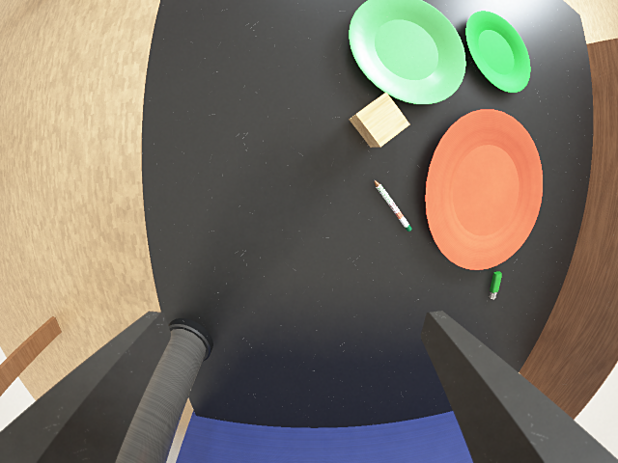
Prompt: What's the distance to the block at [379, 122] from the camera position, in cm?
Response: 26.4 cm

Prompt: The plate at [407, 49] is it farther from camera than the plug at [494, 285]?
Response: no

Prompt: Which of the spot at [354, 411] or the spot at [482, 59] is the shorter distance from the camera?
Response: the spot at [482, 59]

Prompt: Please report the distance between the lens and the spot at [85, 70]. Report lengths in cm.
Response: 76.7 cm

